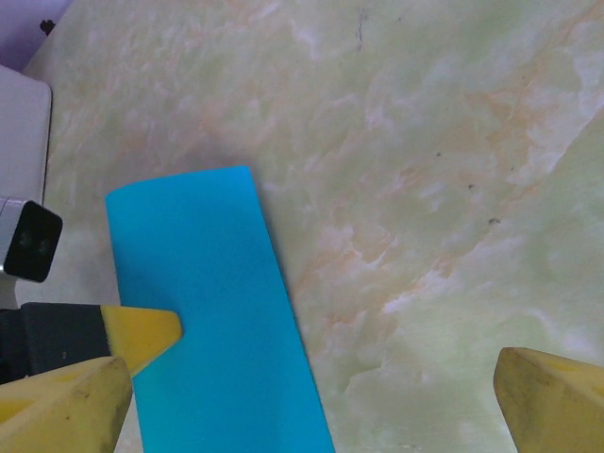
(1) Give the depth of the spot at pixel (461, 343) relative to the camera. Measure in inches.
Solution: 6.5 in.
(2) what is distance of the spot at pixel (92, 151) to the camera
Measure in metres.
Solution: 0.384 m.
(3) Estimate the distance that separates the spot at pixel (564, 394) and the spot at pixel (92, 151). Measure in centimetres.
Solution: 43.1 cm.
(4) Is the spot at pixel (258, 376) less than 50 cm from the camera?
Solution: Yes.
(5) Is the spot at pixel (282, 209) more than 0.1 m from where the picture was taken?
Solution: Yes.
